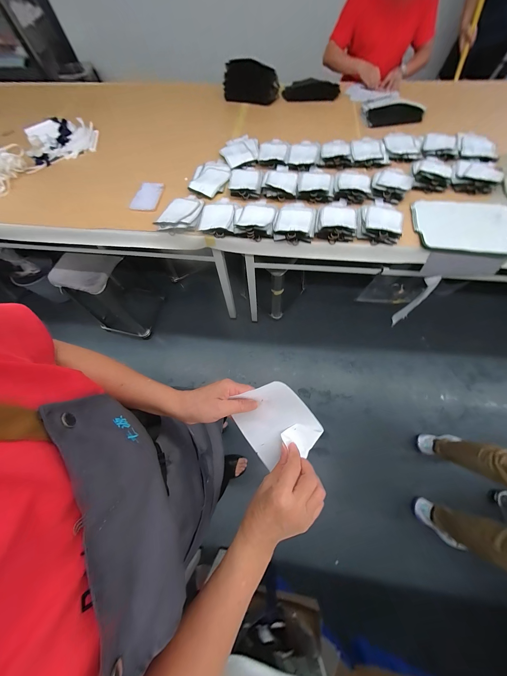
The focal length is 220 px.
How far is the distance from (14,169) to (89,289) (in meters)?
0.596

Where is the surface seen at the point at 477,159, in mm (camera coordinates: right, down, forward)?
(902, -720, 904)

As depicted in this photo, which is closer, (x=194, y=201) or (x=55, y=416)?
(x=55, y=416)

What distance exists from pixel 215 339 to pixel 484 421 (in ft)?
5.391

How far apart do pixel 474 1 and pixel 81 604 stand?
8.442 feet

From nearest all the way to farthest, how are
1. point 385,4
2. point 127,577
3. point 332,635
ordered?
point 127,577, point 332,635, point 385,4

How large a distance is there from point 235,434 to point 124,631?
1.095 metres

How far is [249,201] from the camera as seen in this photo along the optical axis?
919mm

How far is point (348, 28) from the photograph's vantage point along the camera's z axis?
107.9 centimetres

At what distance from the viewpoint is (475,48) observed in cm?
134.7

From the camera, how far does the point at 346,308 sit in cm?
140.2

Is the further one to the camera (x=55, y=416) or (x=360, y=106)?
(x=360, y=106)

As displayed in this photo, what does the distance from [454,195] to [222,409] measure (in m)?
1.171

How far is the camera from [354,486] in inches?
44.78

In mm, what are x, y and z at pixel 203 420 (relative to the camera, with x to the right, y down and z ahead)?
(-73, 120, 328)

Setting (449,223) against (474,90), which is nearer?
(449,223)

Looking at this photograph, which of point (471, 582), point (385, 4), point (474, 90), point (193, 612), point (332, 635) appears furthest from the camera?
point (474, 90)

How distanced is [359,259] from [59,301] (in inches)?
66.88

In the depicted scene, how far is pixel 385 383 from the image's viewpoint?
132.1 centimetres

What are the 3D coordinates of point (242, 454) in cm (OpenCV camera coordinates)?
(-5.6, 61.2, 118.0)

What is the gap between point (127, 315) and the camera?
5.038 feet

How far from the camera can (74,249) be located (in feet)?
3.481

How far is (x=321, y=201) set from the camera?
2.910ft
